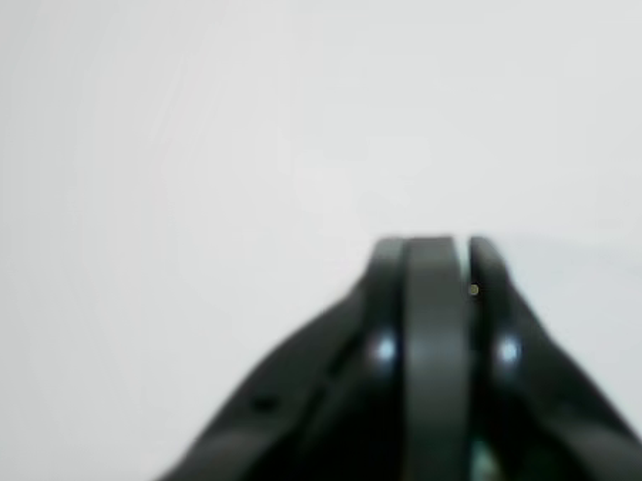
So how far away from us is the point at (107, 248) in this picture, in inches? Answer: Approx. 5.8 inches.
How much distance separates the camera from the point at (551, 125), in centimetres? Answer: Approx. 12.7 centimetres.
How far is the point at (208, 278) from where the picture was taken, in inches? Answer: Approx. 5.6 inches.
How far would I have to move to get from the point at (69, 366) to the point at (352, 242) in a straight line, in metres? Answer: Approx. 0.060 metres.
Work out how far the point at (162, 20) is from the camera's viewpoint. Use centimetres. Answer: Approx. 14.1 centimetres.
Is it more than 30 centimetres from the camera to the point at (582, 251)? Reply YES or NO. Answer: NO.
